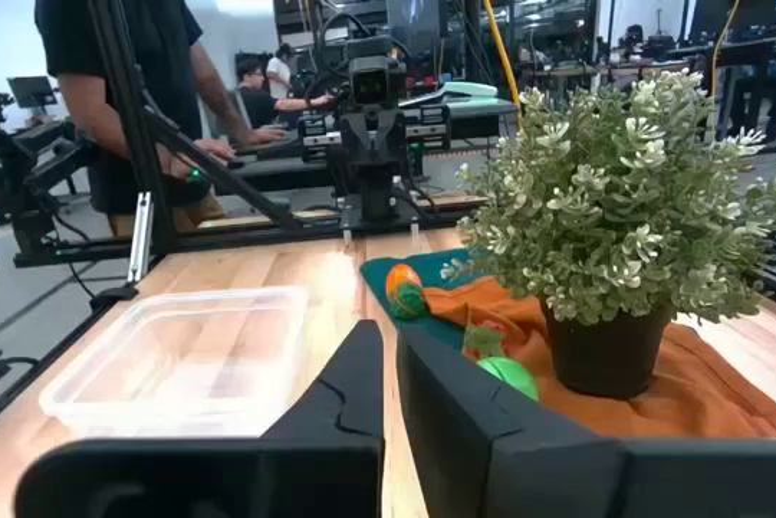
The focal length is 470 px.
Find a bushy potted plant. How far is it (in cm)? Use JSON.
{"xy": [620, 229], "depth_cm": 26.0}
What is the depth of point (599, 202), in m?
0.262
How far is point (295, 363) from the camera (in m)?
0.400
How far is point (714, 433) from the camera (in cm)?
28.9
